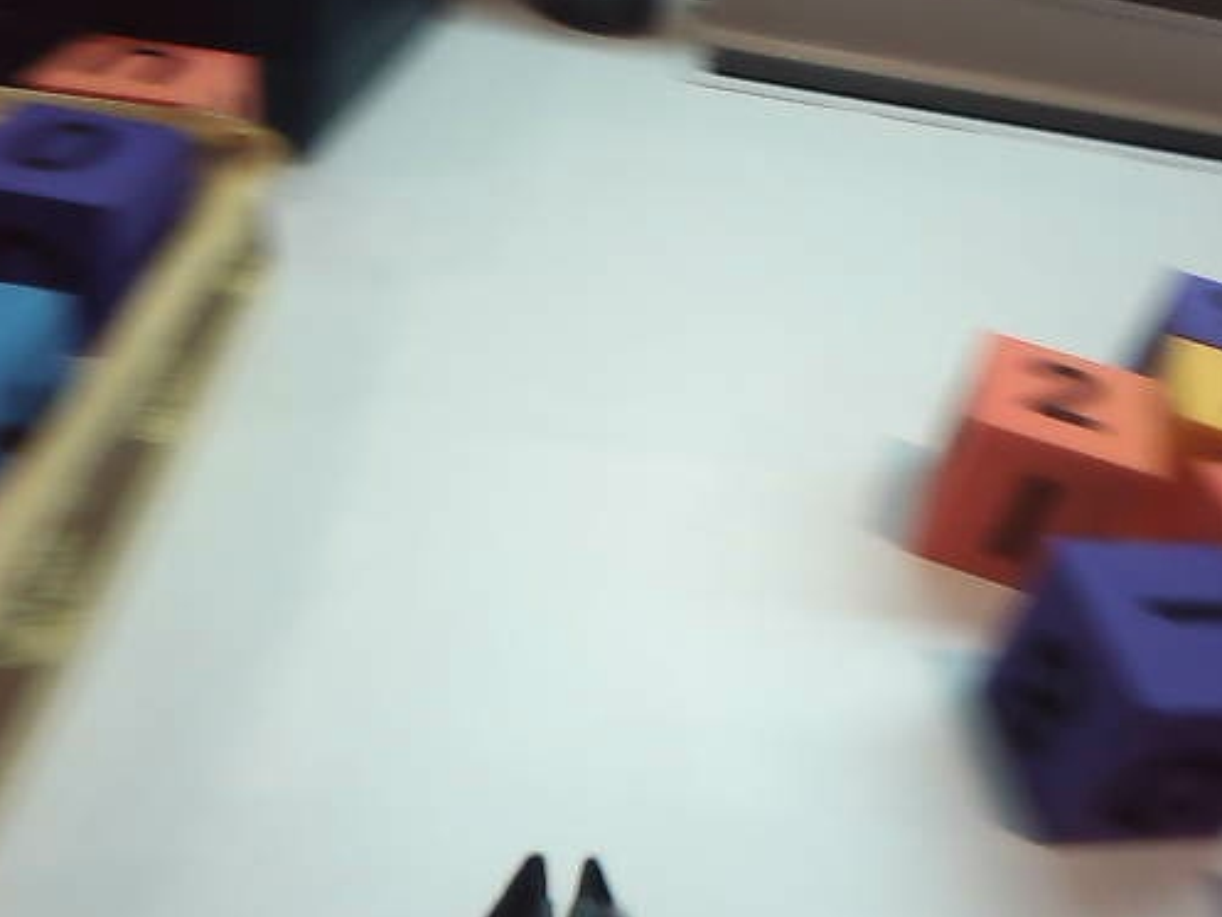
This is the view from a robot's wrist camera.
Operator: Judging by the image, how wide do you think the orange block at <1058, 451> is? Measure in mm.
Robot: Approx. 53 mm.
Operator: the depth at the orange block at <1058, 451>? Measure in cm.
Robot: Approx. 29.1 cm.
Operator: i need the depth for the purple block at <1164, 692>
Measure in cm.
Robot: Approx. 22.5 cm.
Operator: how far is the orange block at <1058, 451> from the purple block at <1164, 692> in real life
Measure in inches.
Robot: Approx. 3.2 in.
